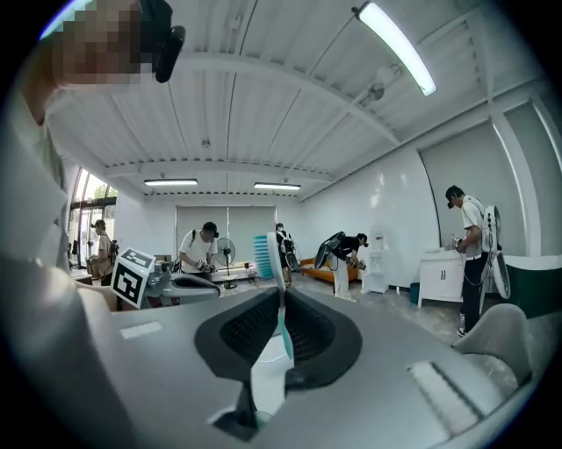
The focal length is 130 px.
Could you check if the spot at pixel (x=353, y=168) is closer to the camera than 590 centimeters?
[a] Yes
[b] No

a

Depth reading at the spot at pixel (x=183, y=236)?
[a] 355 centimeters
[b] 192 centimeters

a

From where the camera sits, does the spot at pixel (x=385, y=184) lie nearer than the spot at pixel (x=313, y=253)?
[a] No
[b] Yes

b

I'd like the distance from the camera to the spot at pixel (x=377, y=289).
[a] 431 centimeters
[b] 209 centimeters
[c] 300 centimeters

b

